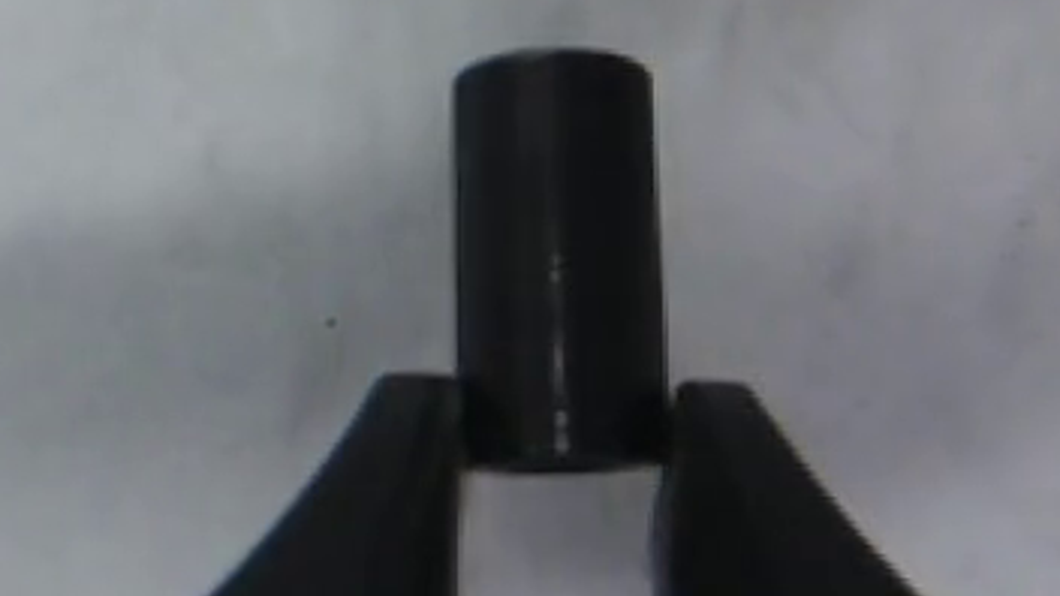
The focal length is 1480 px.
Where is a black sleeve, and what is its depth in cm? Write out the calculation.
Position in the image: (561, 245)
Opposite edges: (555, 51), (563, 470)
Apparent size = sqrt((563 - 555)^2 + (470 - 51)^2) = 419 px
Actual size: about 3.3 cm
Depth = focal length * actual size / apparent size = 1480 * 3.3 / 419 = 11.7 cm
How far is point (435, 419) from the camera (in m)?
0.105
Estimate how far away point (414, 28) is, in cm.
15.6
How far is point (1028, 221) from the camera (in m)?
0.175
